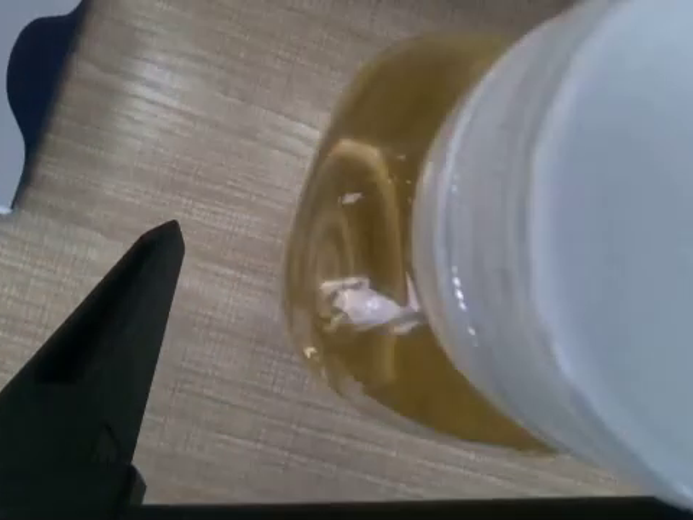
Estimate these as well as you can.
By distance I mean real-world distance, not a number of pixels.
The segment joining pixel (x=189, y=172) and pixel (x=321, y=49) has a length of 3.1 inches.
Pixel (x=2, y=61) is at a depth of 6.2 inches.
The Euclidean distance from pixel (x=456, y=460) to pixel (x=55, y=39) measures 9.5 inches.
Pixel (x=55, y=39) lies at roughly 7.1 inches from the camera.
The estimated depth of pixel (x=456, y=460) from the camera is 8.3 inches.
